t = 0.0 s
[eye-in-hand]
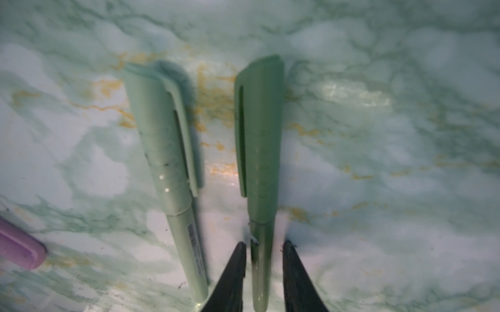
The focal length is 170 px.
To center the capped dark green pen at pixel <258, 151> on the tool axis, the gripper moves 0.001 metres left and 0.061 metres up.
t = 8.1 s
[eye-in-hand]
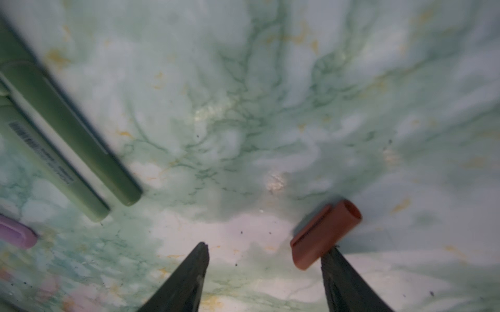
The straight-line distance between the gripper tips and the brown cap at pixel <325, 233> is 0.036 metres.
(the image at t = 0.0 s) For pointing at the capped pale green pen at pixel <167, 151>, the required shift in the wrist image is up.
